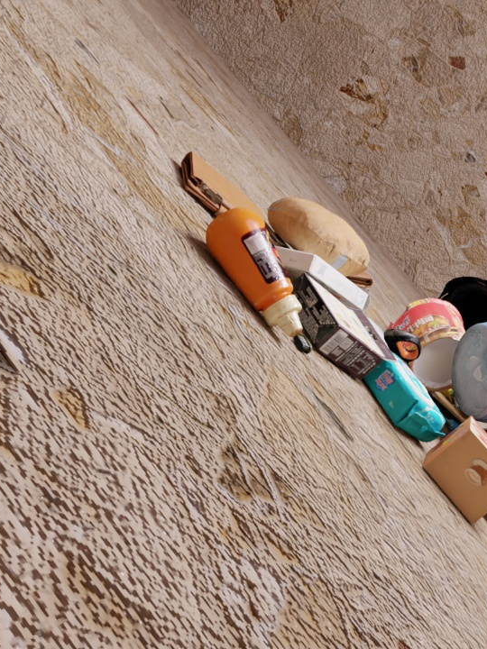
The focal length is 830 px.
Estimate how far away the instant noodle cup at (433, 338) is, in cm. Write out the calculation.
Edges: (429, 297), (429, 390)
Actual size ≈ 15.5 cm
Size in the image = 390 - 297 = 93 px
Distance from the camera = focal length * actual size / size in the image = 830 * 15.5 / 93 = 138.3 cm
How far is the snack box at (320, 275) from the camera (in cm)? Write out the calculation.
Edges: (275, 248), (369, 298)
Actual size ≈ 14.5 cm
Size in the image = sqrt((369 - 275)^2 + (298 - 248)^2) = 106 px
Distance from the camera = focal length * actual size / size in the image = 830 * 14.5 / 106 = 113.5 cm
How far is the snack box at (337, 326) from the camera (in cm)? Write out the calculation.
Edges: (293, 285), (394, 359)
Actual size ≈ 15.9 cm
Size in the image = sqrt((394 - 293)^2 + (359 - 285)^2) = 125 px
Distance from the camera = focal length * actual size / size in the image = 830 * 15.9 / 125 = 105.6 cm
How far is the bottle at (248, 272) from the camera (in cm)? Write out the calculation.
Edges: (231, 208), (289, 336)
Actual size ≈ 15.0 cm
Size in the image = sqrt((289 - 231)^2 + (336 - 208)^2) = 141 px
Distance from the camera = focal length * actual size / size in the image = 830 * 15.0 / 141 = 88.3 cm
